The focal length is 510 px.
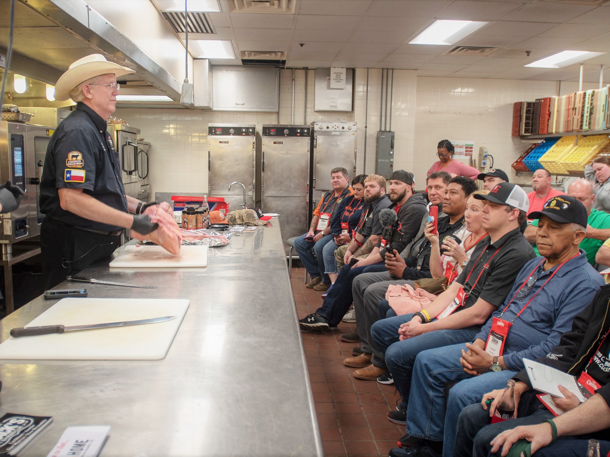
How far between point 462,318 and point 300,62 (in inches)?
248

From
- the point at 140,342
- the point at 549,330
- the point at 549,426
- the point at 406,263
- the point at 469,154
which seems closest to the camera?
the point at 140,342

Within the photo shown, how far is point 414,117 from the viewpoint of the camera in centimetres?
875

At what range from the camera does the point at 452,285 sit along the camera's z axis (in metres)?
3.04

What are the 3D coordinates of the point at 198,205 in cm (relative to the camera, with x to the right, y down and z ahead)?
(-113, -25, 539)

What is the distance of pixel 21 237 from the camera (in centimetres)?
414

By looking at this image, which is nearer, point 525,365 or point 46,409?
point 46,409

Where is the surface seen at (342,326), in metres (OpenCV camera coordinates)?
(0.34, 0.91, 4.78)

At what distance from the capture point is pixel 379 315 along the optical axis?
3631mm

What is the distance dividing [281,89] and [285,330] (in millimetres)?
7505

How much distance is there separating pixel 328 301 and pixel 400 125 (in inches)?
192

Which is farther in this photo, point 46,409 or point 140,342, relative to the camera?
point 140,342

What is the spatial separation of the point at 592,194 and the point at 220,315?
357 centimetres

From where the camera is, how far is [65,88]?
2.31m

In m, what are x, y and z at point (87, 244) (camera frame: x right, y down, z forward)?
(-0.99, 0.07, 2.31)

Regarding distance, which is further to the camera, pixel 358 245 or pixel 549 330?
pixel 358 245

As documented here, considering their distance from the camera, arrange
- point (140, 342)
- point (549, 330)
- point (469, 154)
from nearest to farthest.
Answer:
point (140, 342)
point (549, 330)
point (469, 154)

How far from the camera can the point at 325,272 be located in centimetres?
597

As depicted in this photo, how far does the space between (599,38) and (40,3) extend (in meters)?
6.47

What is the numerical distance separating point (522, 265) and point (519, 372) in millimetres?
727

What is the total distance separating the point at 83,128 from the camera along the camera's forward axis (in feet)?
7.03

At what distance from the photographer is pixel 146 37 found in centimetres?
482

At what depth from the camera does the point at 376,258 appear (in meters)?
4.54
